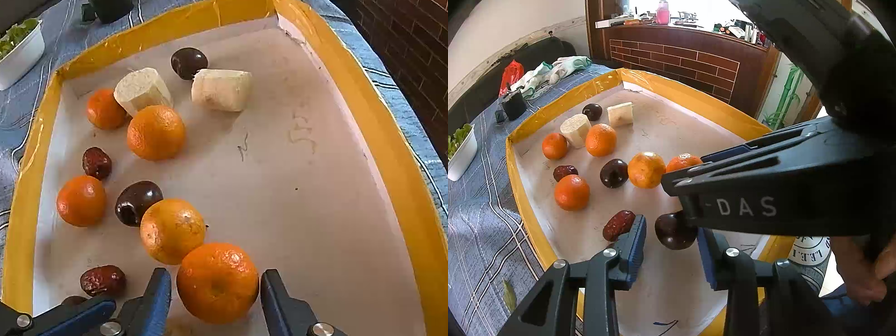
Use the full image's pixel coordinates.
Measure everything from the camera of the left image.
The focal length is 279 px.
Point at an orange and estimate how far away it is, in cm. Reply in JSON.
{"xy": [218, 285], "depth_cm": 11.0}
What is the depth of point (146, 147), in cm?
16.2
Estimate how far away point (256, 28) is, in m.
0.211
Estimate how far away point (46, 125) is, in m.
0.205
